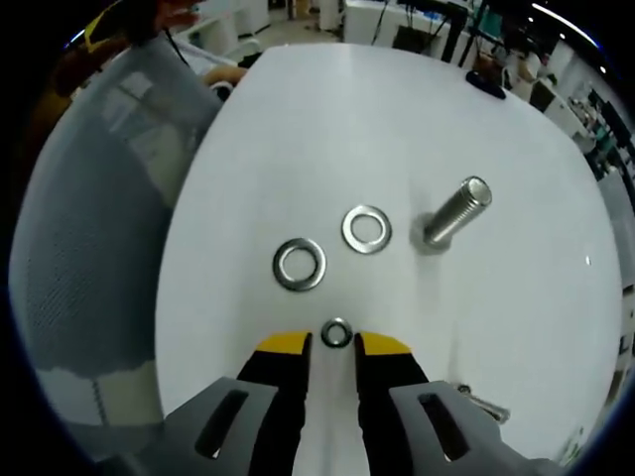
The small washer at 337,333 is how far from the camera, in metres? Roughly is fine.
0.12 m
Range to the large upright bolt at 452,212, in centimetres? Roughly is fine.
10 cm
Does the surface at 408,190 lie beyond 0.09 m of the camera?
Yes
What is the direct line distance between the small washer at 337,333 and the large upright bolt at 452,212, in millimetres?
98 mm
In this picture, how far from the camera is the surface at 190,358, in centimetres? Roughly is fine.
11 cm
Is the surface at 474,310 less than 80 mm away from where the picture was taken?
No
